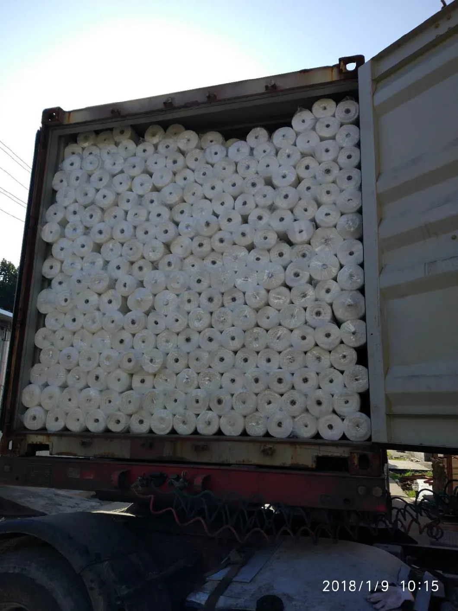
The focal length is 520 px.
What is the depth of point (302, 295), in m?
3.084
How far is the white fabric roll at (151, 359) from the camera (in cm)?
334.0
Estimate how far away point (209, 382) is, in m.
3.164
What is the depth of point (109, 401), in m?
3.383
